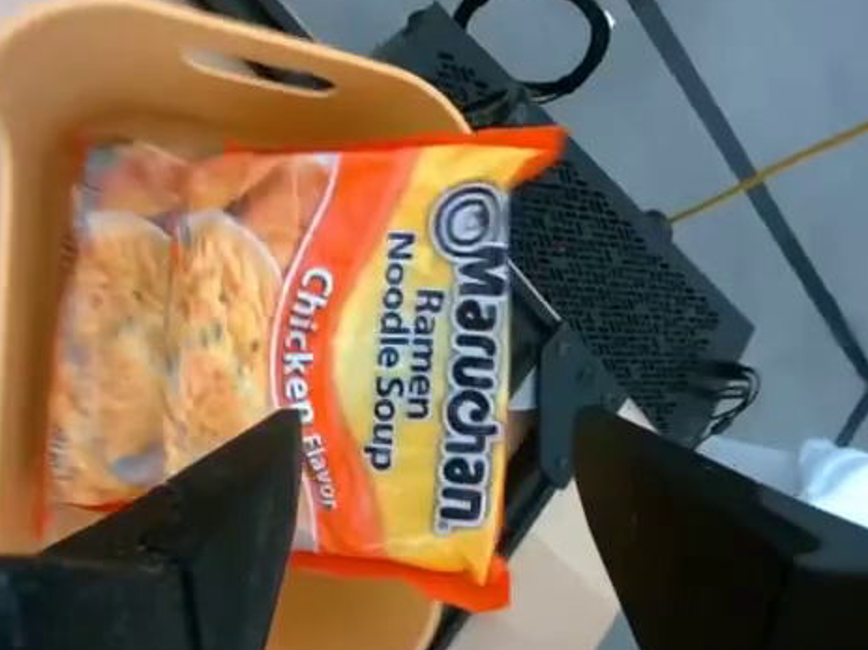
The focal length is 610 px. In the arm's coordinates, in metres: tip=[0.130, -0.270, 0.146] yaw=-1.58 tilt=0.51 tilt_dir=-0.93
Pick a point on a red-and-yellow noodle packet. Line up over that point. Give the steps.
Red-and-yellow noodle packet: at (332, 295)
Going straight down, the gripper lands at: (321, 384)
Error right in the image ≈ 0.004 m
Error up in the image ≈ 0.024 m
Image right, in the arm's axes = (cos(yaw), sin(yaw)) = (cos(-1.58), sin(-1.58)) = (-0.009, -1.000)
Image up, in the arm's axes = (-sin(yaw), cos(yaw)) = (1.000, -0.009)
Move = error right · image right + error up · image up = 0.004 · (-0.009, -1.000) + 0.024 · (1.000, -0.009) = (0.024, -0.004) m
Goal = tip + move = (0.130, -0.270) + (0.024, -0.004) = (0.154, -0.274) m
Length of the move = √(0.024² + (-0.004)²) = 0.024 m
Lined up before moving (within 0.02 m)? 0.024 ≥ 0.02, so no
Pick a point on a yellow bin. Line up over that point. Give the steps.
Yellow bin: at (96, 70)
Going straight down, the gripper lands at: (321, 384)
Error right in the image ≈ -0.055 m
Error up in the image ≈ 0.086 m
Image right, in the arm's axes = (cos(yaw), sin(yaw)) = (cos(-1.58), sin(-1.58)) = (-0.009, -1.000)
Image up, in the arm's axes = (-sin(yaw), cos(yaw)) = (1.000, -0.009)
Move = error right · image right + error up · image up = -0.055 · (-0.009, -1.000) + 0.086 · (1.000, -0.009) = (0.086, 0.054) m
Goal = tip + move = (0.130, -0.270) + (0.086, 0.054) = (0.216, -0.216) m
Length of the move = √(0.086² + 0.054²) = 0.102 m
Lined up before moving (within 0.02 m)? 0.102 ≥ 0.02, so no
